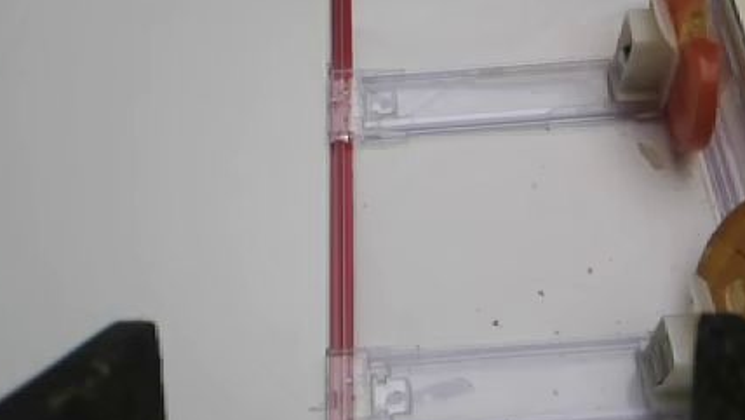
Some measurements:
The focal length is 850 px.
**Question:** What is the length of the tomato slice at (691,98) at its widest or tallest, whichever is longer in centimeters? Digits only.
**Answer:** 4.7

